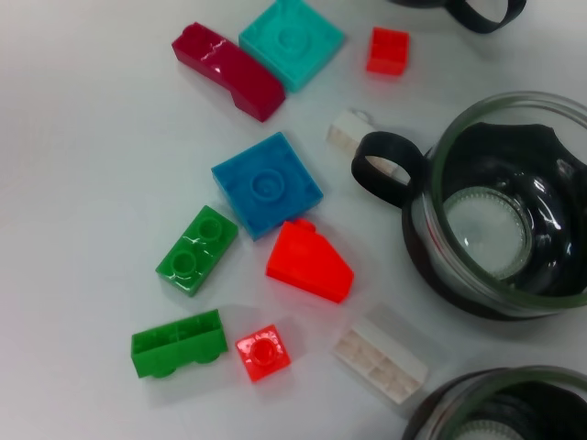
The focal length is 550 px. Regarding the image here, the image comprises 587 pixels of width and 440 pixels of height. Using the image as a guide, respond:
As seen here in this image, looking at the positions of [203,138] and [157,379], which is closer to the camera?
[157,379]

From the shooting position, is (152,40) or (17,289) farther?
(152,40)

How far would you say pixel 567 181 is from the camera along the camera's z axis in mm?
212

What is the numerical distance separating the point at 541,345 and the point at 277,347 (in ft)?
0.331

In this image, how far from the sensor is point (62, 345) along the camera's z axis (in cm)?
20.0

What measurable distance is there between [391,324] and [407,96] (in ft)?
0.323

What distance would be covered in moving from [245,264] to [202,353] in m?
0.037

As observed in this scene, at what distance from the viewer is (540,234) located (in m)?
0.223

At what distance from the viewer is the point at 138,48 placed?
0.237m

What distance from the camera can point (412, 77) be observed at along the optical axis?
0.799ft

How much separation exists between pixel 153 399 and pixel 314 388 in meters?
0.057

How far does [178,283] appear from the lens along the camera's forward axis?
0.203 m

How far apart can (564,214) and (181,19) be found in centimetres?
17.7

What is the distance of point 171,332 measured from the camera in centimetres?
20.2

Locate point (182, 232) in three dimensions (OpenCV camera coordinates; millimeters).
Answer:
(-45, 4, 216)

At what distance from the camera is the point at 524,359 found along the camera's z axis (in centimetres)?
21.2

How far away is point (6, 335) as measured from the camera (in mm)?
199

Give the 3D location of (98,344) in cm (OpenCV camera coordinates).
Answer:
(-7.2, 4.4, 20.1)

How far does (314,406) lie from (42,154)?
0.467 ft

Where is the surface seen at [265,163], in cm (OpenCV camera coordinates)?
(-1.3, -2.3, 21.9)

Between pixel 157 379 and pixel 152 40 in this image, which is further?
pixel 152 40
